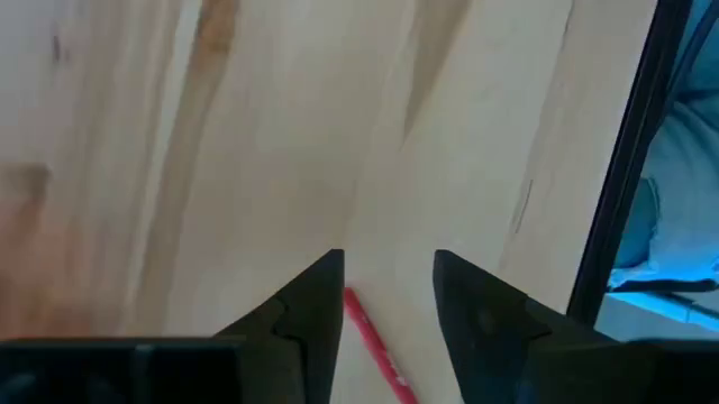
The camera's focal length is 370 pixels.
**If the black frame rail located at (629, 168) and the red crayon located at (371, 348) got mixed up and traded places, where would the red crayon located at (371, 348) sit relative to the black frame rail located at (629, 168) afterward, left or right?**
Right.

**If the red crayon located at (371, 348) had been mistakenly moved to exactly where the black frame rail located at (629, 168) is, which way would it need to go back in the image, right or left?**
Left.

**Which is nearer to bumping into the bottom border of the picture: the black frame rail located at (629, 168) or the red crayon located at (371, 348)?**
The red crayon.

